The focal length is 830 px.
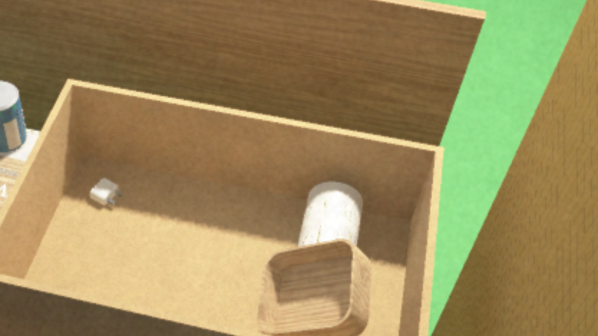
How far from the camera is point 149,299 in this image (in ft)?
4.088

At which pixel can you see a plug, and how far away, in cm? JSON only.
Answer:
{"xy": [105, 191], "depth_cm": 135.2}

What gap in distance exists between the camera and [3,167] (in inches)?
54.90

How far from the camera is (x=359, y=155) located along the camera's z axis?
52.09 inches

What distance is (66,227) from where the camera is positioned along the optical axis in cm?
131.9

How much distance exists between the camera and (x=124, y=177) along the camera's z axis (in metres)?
1.406

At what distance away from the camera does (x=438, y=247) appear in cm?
251.2

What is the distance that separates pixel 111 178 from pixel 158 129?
132 mm

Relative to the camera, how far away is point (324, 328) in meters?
1.081

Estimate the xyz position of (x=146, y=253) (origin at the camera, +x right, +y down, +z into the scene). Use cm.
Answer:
(-24.3, 13.6, 130.4)

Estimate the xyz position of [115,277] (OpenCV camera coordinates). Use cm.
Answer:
(-28.6, 17.2, 126.5)

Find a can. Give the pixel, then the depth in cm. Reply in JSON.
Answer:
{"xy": [2, 117], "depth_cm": 135.1}

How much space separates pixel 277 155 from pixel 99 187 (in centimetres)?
30.2

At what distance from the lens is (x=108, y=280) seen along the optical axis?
1.259m

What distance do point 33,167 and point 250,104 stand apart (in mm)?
548

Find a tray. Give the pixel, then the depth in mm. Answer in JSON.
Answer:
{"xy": [316, 293], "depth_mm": 1171}
